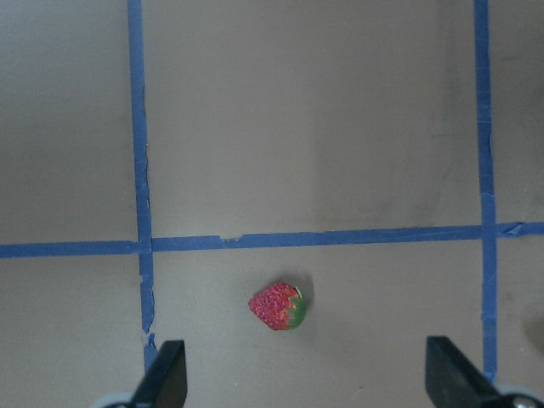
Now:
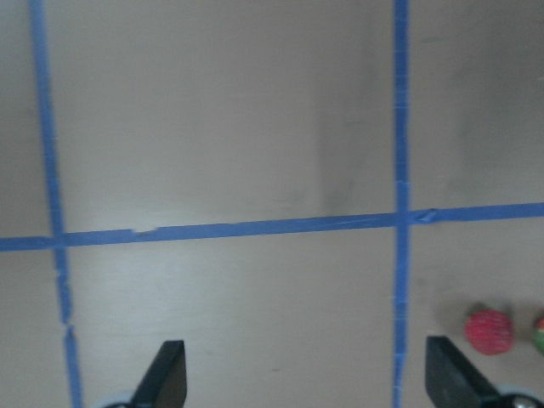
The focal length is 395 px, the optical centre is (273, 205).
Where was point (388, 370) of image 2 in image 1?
hidden
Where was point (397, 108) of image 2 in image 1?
[482, 123]
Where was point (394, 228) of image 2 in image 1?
[481, 240]
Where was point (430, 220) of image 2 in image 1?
[518, 234]
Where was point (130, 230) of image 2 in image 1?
[217, 237]
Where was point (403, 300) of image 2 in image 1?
[491, 315]
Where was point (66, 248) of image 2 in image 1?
[153, 253]
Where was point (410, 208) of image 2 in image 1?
[497, 221]
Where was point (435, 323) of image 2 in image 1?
[525, 341]
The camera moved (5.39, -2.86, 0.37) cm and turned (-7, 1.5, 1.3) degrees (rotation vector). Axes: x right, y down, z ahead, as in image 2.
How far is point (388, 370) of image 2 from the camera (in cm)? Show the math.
Same point in image 1: hidden, so can't triangulate
Depth by eye ~ 29.1 cm
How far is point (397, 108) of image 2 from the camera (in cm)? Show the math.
Same point in image 1: (482, 123)
Lens distortion: small
Corrected for the turn = (482, 123) rotated by (7, -1.5, -1.3) degrees = (473, 68)
Parallax in x = 473 - 397 = 76 px
Pixels from centre = 473 - 273 = 200 px
Depth = (focal length * move right - pixels from centre * move ahead) / parallax = (395 * 5.39 - 200 * 0.37) / 76 = (2129.05 - 74) / 76 = 2055.05 / 76 = 27.0 cm
